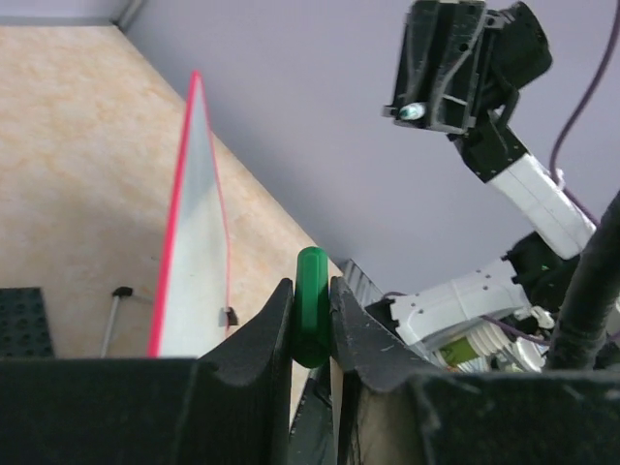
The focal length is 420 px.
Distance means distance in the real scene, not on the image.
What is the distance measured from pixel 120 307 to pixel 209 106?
0.56 m

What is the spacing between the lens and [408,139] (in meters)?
0.86

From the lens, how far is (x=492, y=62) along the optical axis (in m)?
0.39

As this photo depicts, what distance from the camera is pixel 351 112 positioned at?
86.6 centimetres

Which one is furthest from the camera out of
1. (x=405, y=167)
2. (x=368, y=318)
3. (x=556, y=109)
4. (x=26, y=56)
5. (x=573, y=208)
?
(x=405, y=167)

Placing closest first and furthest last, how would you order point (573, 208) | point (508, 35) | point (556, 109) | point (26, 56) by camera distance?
point (508, 35)
point (573, 208)
point (26, 56)
point (556, 109)

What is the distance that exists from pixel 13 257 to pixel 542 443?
530mm

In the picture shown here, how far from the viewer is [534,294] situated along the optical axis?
57.0 centimetres

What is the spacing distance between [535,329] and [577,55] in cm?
47.5

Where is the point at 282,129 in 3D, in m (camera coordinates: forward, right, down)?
(0.915, -0.060, -0.225)

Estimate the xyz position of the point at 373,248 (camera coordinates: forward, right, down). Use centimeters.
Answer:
(99.7, 15.1, 3.8)

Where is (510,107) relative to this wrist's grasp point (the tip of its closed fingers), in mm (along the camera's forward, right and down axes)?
(274, 203, -147)

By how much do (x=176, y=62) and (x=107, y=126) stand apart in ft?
1.04

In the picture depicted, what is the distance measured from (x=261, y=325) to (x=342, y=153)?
2.747ft

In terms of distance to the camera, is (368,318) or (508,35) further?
(508,35)

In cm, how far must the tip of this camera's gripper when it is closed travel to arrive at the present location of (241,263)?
58.0

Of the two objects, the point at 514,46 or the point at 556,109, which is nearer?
the point at 514,46

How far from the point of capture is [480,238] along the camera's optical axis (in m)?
0.92

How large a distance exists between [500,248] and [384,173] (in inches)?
12.09

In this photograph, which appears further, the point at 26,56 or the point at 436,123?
the point at 26,56

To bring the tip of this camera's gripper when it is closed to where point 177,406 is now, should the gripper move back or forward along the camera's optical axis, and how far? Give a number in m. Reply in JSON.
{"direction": "back", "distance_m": 0.117}

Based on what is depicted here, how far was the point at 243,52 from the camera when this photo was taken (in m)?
0.86

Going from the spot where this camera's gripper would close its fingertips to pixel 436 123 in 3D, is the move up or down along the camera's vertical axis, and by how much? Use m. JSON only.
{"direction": "up", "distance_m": 0.101}

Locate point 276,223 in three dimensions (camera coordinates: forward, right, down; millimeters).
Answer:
(871, -69, -19)

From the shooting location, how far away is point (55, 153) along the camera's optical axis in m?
0.56

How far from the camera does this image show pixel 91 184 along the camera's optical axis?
0.57 meters

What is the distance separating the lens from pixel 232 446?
50 mm
